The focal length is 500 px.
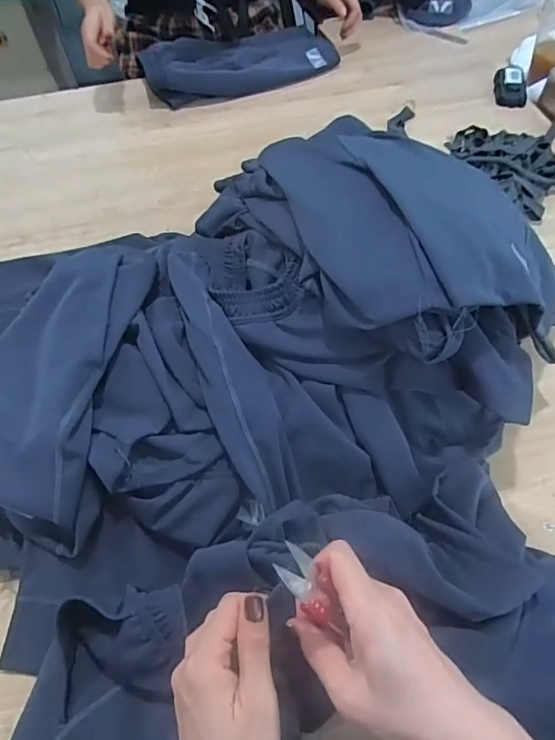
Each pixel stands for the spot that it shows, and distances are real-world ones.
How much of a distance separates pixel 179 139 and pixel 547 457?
2.511 ft

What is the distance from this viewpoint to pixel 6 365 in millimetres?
485

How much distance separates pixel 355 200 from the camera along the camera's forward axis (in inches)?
18.73

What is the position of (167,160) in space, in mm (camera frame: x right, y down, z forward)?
(-186, -357, 843)

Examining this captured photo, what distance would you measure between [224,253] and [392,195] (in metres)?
0.198

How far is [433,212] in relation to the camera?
45.4 cm

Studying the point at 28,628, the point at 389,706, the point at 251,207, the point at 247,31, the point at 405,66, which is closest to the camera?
the point at 389,706

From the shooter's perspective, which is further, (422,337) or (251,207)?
(251,207)

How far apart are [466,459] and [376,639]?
278mm

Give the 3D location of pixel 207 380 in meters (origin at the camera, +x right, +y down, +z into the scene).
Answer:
(-0.067, 0.010, 0.474)

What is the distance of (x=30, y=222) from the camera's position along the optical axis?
30.92 inches

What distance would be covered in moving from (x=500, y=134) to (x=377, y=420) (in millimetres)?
560

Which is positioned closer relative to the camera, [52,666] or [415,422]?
[52,666]

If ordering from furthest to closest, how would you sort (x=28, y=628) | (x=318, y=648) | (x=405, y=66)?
(x=405, y=66) → (x=28, y=628) → (x=318, y=648)

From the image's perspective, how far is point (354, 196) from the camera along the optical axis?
0.479 m

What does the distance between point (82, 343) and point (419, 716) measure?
15.72 inches

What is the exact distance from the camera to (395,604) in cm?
27.8

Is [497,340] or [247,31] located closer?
[497,340]

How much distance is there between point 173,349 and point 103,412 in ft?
0.294

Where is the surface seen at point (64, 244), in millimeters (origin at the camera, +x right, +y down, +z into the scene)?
(-323, -191, 752)

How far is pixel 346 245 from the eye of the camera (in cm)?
45.8

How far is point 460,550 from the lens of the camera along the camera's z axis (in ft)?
1.356

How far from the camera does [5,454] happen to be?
1.501ft
